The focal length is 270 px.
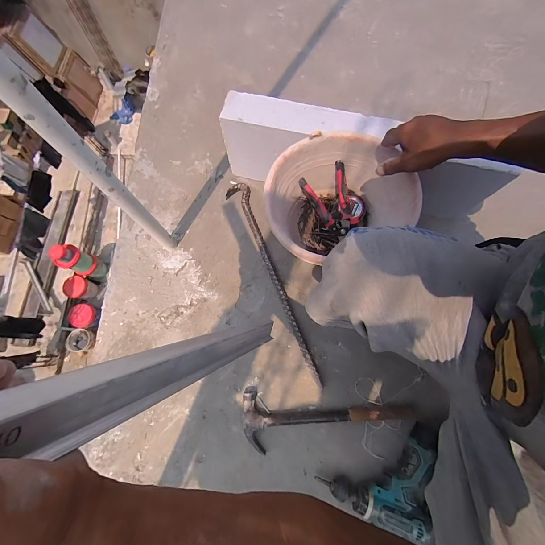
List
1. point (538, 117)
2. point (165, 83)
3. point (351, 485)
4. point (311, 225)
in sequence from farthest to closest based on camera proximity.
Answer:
1. point (165, 83)
2. point (311, 225)
3. point (351, 485)
4. point (538, 117)

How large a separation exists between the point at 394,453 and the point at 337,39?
118.4 cm

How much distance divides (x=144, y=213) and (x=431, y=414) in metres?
0.692

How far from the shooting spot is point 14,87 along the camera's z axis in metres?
0.247

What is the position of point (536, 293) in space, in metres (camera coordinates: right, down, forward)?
(0.220, 0.018, 0.225)

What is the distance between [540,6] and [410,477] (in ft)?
4.873

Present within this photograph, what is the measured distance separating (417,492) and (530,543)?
1.032 ft

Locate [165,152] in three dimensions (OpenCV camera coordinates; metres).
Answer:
(-0.304, -0.340, 0.768)

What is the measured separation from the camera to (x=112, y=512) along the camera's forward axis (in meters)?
0.122

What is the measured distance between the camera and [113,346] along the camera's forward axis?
2.021 ft

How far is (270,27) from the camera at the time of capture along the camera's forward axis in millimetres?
908

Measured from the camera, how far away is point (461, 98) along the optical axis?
783 mm

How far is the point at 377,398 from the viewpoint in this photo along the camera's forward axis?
22.91 inches

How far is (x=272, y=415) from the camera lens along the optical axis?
56.7 cm

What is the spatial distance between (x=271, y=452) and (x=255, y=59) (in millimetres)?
1087

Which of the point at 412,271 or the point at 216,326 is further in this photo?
the point at 216,326

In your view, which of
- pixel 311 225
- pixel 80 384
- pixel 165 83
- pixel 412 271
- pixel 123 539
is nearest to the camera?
pixel 123 539

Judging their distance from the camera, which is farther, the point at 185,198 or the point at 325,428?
the point at 185,198

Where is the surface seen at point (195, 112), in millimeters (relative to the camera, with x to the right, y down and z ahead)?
(-233, -484, 818)

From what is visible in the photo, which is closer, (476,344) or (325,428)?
(476,344)

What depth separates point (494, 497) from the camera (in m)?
0.276

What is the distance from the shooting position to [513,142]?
1.098ft

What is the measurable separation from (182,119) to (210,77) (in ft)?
0.600
